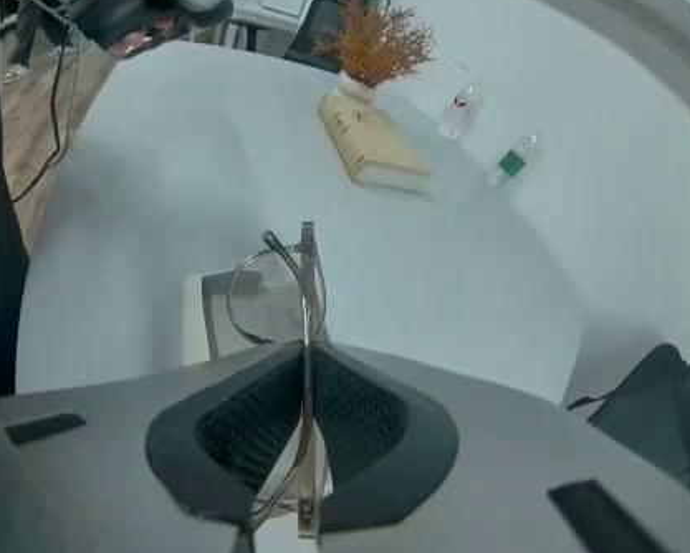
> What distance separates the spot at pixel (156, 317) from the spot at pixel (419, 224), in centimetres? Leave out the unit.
35.3
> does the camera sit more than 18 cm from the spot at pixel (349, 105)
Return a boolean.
true
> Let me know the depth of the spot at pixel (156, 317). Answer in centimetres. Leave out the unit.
15.6
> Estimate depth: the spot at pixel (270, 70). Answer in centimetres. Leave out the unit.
45.5
